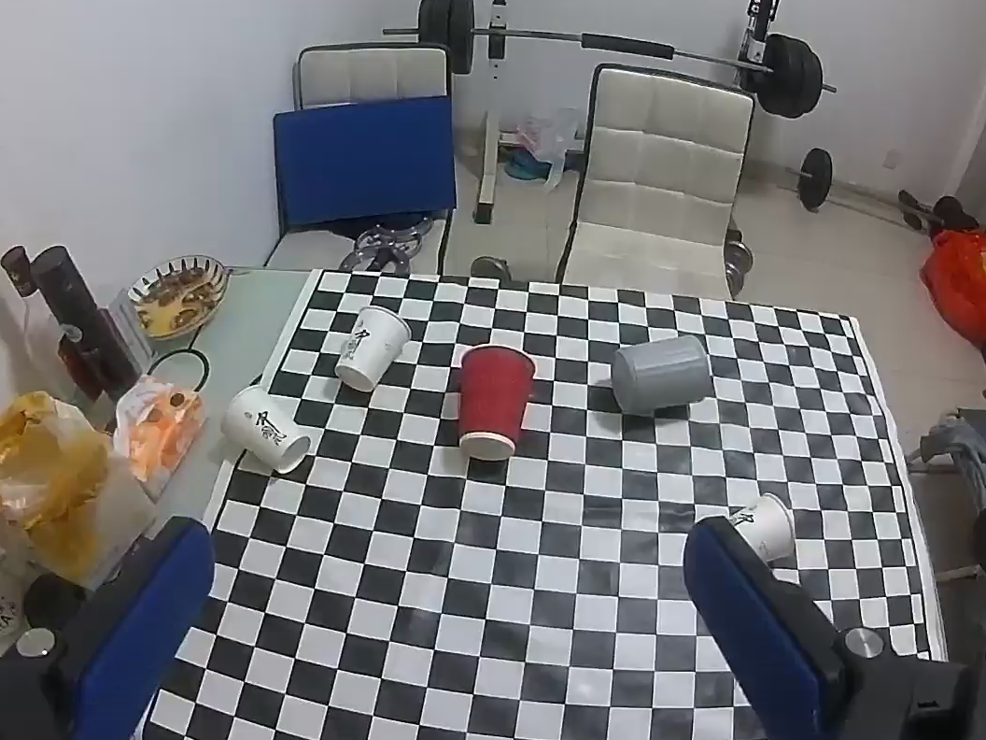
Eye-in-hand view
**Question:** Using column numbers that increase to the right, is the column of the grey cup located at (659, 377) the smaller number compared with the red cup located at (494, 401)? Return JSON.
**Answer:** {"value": "no"}

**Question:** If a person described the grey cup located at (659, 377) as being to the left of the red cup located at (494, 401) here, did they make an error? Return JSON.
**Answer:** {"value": "yes"}

